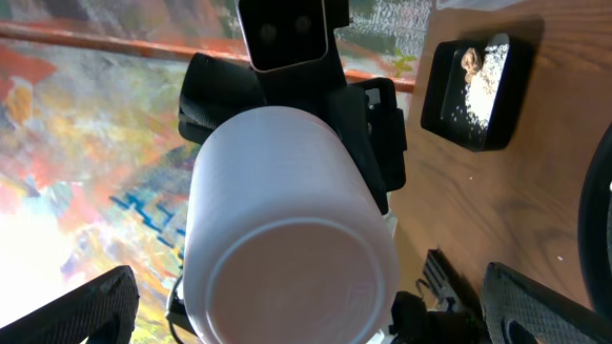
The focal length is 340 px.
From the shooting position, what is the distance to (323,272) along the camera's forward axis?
0.272 feet

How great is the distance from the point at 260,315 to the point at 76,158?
1.158m

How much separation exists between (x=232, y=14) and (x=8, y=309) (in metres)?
1.282

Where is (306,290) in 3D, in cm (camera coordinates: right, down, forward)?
(0.0, 2.9, 8.4)

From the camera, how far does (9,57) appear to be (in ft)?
3.007

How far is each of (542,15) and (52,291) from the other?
1550mm

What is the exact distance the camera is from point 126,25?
902mm

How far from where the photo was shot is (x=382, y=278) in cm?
8.6

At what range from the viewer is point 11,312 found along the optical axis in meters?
1.212

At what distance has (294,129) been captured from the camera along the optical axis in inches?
4.56

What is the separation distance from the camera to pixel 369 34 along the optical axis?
3.021 ft

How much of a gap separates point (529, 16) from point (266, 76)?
1.670ft

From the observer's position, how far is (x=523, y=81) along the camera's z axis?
49.8 centimetres

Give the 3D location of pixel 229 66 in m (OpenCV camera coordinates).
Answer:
(-0.058, -0.080, 0.258)

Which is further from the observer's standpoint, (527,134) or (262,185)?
(527,134)

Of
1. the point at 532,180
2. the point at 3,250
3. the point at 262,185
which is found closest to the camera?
the point at 262,185

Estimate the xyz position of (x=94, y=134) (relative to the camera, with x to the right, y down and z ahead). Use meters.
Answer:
(-0.622, -0.111, 0.997)

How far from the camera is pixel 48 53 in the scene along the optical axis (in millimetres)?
916

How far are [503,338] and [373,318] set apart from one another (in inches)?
1.24

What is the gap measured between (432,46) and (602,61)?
1.662 feet

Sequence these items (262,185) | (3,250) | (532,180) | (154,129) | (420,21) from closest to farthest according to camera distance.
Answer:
(262,185), (532,180), (420,21), (154,129), (3,250)

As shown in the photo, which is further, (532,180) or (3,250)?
(3,250)
